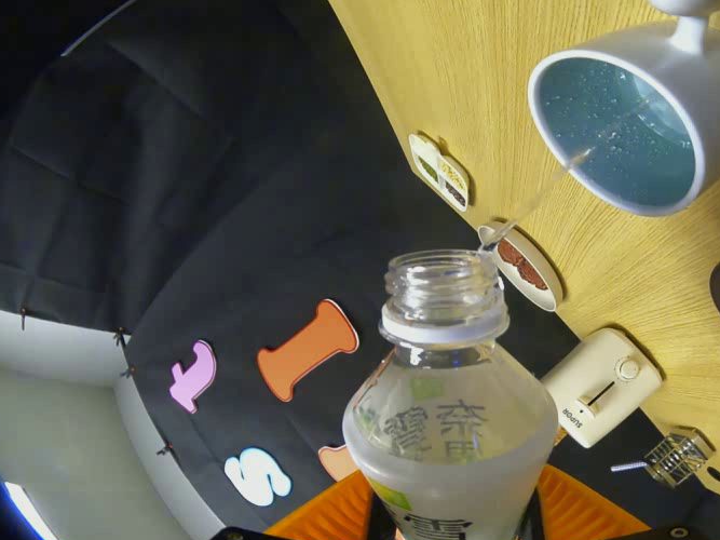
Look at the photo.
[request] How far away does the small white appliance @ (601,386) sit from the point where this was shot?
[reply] The small white appliance @ (601,386) sits about 34.9 cm away.
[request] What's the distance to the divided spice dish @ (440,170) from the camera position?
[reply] It's roughly 60.2 cm from the lens.
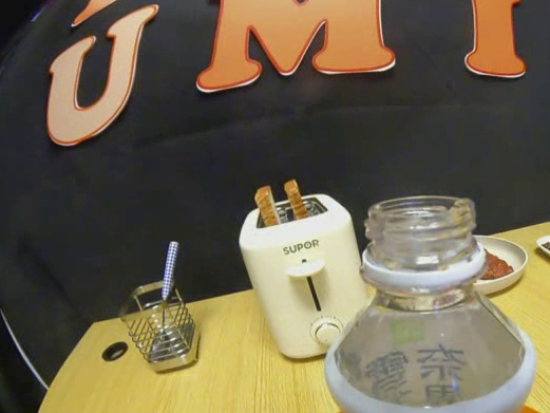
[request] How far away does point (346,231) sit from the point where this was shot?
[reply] Point (346,231) sits about 34.6 cm away.
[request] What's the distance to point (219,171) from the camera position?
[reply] It's roughly 62.1 cm from the lens.
